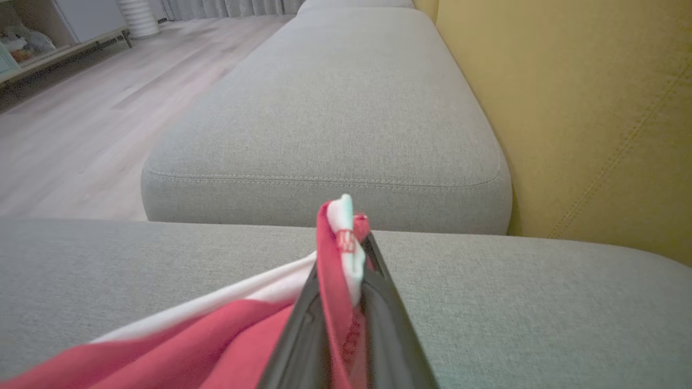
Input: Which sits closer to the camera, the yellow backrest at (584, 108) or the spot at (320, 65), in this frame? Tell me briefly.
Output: The yellow backrest at (584, 108) sits closer.
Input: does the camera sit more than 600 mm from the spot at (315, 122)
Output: nope
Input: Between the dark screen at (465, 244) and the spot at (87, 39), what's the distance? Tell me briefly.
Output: No dark screen in view, so I can't say.
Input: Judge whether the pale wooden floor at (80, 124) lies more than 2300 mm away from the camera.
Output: nope
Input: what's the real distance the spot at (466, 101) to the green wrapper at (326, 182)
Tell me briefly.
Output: No green wrapper in view, so I can't say.
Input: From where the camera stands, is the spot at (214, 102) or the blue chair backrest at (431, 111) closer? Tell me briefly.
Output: I can't tell, because I don't see any blue chair backrest.
